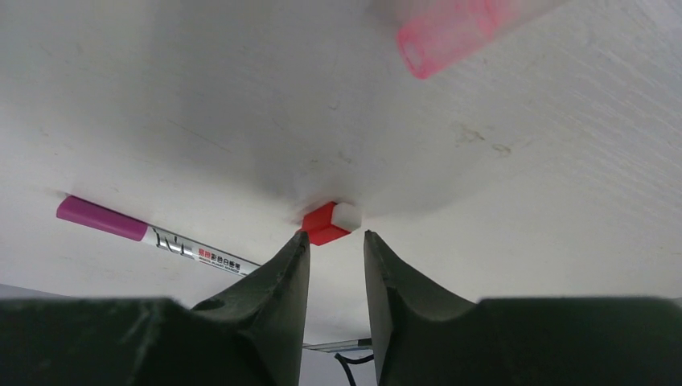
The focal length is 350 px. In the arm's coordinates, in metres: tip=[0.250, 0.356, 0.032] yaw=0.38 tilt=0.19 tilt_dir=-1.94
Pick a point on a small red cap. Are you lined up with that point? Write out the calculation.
Small red cap: pixel (326, 223)
Where the gripper would land: (339, 229)
Gap right in the image ~ -0.006 m
Gap up in the image ~ 0.001 m
Image right, in the arm's axes = (cos(yaw), sin(yaw)) = (cos(0.38), sin(0.38)) = (0.929, 0.371)
Image up, in the arm's axes = (-sin(yaw), cos(yaw)) = (-0.371, 0.929)
Move = gap right * image right + gap up * image up = -0.006 * (0.929, 0.371) + 0.001 * (-0.371, 0.929) = (-0.006, -0.001) m
Target = tip + move = (0.250, 0.356) + (-0.006, -0.001) = (0.244, 0.355) m
Length of the move = sqrt((-0.006)**2 + (-0.001)**2) = 0.006 m
Lined up (within 0.02 m)? 0.006 < 0.02, so yes
